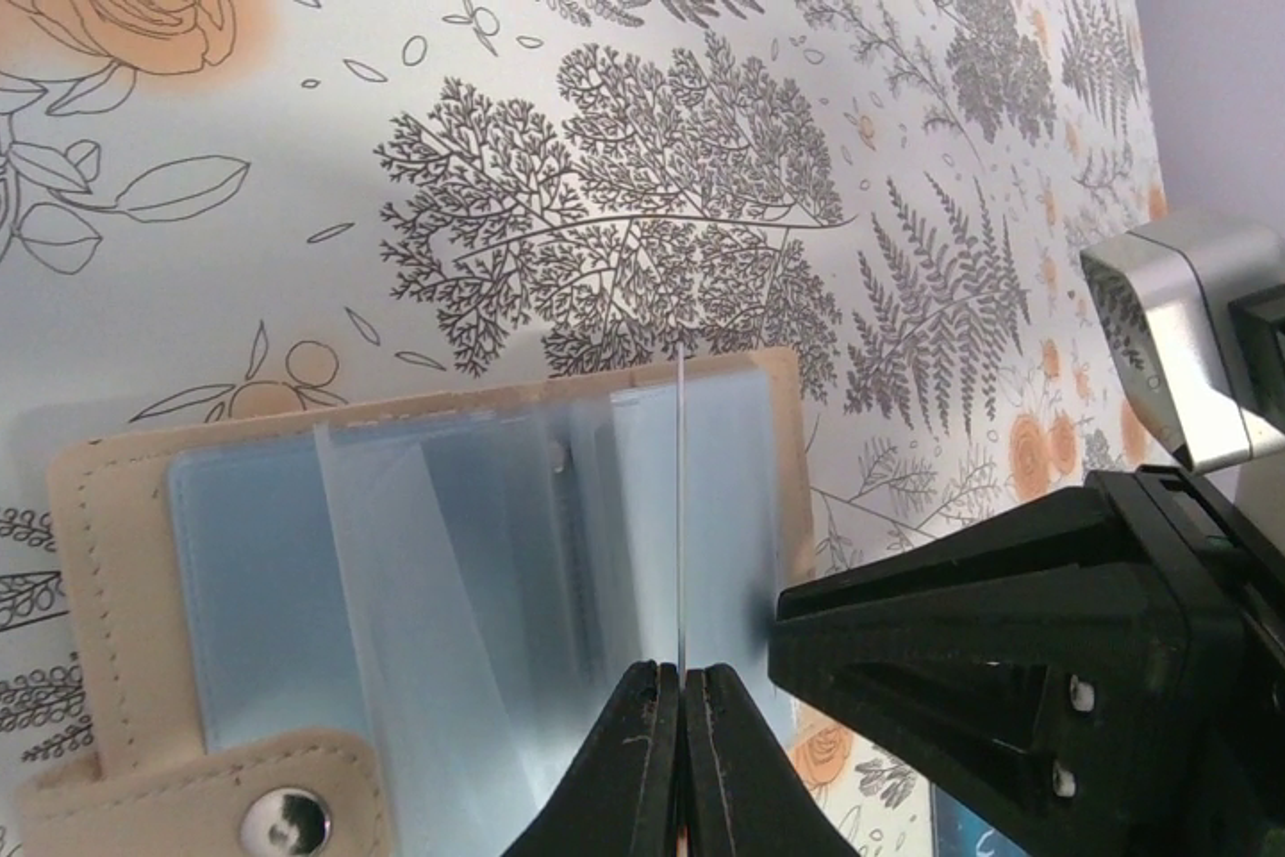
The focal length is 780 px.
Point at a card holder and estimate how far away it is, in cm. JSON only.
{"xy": [484, 534], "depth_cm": 13.9}
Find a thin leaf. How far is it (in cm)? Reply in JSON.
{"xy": [200, 393], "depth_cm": 11.8}
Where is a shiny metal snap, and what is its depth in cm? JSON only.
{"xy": [295, 822], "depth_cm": 8.9}
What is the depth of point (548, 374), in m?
0.164
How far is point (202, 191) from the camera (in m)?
0.121
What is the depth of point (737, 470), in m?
0.180
